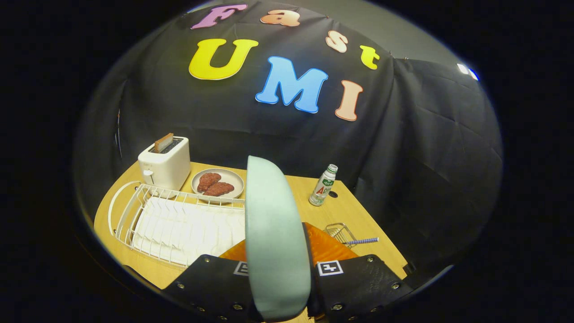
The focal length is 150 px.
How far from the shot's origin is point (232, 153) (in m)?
0.710

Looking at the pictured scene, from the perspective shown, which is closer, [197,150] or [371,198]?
[197,150]

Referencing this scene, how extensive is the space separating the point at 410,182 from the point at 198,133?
4.017 ft

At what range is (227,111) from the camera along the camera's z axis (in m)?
0.603

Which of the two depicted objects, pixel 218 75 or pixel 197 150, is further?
pixel 197 150

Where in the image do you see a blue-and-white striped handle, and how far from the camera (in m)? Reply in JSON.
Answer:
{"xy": [362, 242], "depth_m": 0.292}

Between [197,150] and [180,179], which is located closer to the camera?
[180,179]

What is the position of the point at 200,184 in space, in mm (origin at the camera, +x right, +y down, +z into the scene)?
(-315, 69, 442)

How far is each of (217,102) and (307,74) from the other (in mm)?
483

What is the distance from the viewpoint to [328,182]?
508mm

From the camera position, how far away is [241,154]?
72.8 cm

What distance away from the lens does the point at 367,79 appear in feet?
2.358

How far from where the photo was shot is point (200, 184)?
444 mm

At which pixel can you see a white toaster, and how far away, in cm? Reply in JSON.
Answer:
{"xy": [164, 165], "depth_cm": 29.3}

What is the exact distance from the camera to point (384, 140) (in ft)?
2.841

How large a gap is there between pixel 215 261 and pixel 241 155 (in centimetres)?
71.2

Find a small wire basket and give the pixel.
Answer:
(340, 233)

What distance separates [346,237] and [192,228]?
435 mm

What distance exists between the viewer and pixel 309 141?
82.4 centimetres

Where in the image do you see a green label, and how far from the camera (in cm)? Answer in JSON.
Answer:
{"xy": [323, 185], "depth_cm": 51.4}

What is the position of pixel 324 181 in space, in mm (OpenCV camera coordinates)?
(123, 59, 510)
